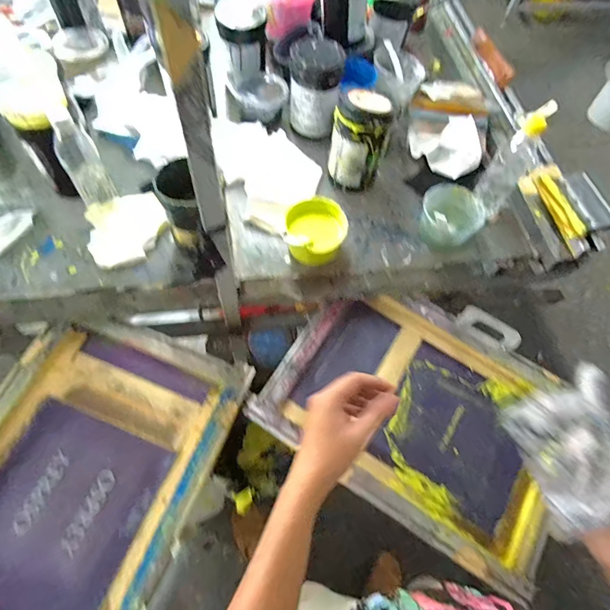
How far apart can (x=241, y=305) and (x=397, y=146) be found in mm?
518

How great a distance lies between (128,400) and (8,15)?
1.151 metres

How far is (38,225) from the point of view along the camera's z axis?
749 millimetres

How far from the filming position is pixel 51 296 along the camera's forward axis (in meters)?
0.696

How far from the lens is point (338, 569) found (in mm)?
1250

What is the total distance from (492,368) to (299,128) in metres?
0.673

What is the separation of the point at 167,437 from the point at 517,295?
774mm

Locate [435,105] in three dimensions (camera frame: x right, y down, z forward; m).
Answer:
(0.307, -0.469, 0.934)

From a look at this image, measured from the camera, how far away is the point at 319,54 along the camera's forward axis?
2.647ft

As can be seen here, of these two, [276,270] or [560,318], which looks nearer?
[276,270]

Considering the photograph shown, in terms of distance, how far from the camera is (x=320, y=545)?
1260 mm

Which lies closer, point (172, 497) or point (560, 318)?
point (172, 497)

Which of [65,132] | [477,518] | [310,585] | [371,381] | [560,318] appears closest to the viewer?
[371,381]

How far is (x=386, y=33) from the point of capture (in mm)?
991

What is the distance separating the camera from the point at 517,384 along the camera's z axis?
2.635 feet

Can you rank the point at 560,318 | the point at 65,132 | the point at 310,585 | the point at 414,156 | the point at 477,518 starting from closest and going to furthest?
the point at 65,132 → the point at 477,518 → the point at 310,585 → the point at 414,156 → the point at 560,318

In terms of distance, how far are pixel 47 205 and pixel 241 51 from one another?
0.548 metres

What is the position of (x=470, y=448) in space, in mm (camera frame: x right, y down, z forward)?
(316, 274, 758)

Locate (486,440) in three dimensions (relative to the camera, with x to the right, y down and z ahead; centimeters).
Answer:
(35.2, 26.2, 76.7)

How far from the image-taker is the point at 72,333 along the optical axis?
2.511ft

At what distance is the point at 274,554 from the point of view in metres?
0.363

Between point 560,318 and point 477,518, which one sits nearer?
point 477,518

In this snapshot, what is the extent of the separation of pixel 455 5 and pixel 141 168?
3.776 ft
